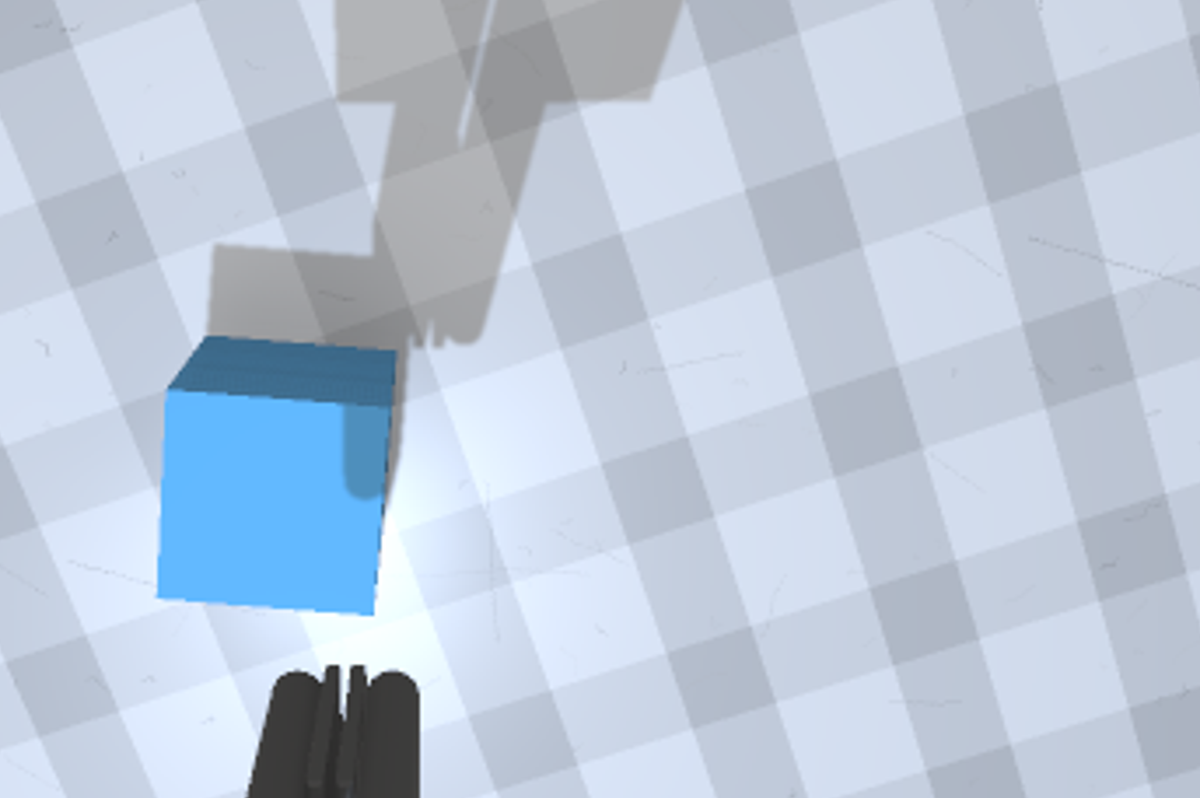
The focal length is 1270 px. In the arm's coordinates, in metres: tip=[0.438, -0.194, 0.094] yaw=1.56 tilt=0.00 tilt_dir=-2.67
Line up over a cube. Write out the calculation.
Cube: pixel (274, 474)
Spot straight below the gripper: (369, 573)
Offset right in the picture ≈ -0.013 m
Offset up in the picture ≈ 0.015 m
Picture right, in the arm's axes = (cos(yaw), sin(yaw)) = (cos(1.56), sin(1.56)) = (0.011, 1.000)
Picture up, in the arm's axes = (-sin(yaw), cos(yaw)) = (-1.000, 0.011)
Move = offset right × picture right + offset up × picture up = -0.013 × (0.011, 1.000) + 0.015 × (-1.000, 0.011) = (-0.015, -0.013) m
Goal = tip + move = (0.438, -0.194) + (-0.015, -0.013) = (0.423, -0.207) m
Length of the move = √((-0.015)² + (-0.013)²) = 0.01985 m
Already lined up (within 0.02 m)? 0.01985 < 0.02, so yes
